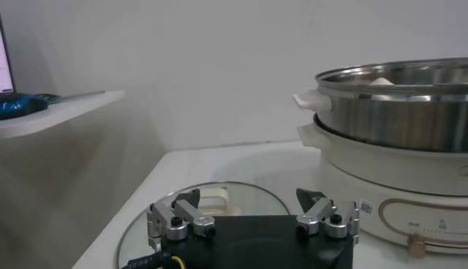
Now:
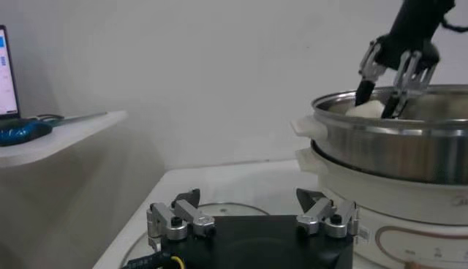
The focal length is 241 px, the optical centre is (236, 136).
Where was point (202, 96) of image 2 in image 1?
[202, 75]
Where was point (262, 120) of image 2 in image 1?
[263, 100]
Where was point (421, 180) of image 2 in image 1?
[428, 149]
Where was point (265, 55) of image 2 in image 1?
[267, 32]
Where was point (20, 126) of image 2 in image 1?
[15, 99]
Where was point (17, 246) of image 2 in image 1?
[20, 227]
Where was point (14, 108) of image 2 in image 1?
[9, 87]
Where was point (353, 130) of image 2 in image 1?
[358, 99]
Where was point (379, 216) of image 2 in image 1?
[382, 189]
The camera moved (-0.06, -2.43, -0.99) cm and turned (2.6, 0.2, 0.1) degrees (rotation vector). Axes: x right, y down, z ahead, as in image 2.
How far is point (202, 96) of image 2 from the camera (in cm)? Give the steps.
Same point in image 1: (202, 75)
Lens distortion: small
With the camera's turn undone = (202, 75) rotated by (-2.6, -0.2, -0.1) degrees = (201, 87)
Parallax in y = 87 - 96 = -9 px, too small to triangulate
Depth by eye ≈ 70.7 cm
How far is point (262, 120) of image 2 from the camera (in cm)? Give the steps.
Same point in image 1: (263, 100)
Lens distortion: small
With the camera's turn undone = (263, 100) rotated by (-2.6, -0.2, -0.1) degrees = (262, 111)
Parallax in y = 111 - 120 = -9 px, too small to triangulate
Depth by eye ≈ 72.2 cm
